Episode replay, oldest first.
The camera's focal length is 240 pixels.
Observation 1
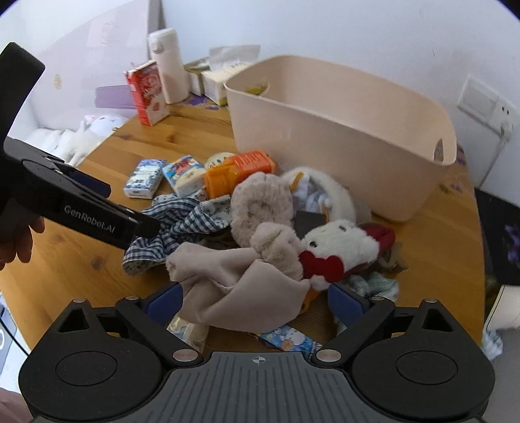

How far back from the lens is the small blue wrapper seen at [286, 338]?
20.6cm
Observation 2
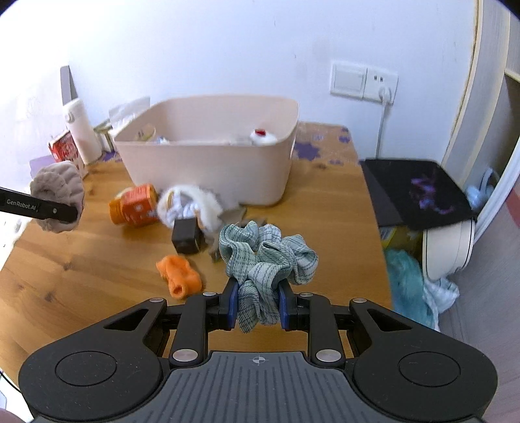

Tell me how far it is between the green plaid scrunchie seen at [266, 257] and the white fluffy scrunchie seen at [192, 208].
22.1cm
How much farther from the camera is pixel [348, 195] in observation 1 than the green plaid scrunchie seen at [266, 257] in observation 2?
11.6cm
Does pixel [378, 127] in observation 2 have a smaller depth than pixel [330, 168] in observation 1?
no
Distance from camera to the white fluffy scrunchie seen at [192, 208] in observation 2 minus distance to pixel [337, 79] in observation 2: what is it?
-15.4cm
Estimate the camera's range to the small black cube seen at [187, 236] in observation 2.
30.4cm
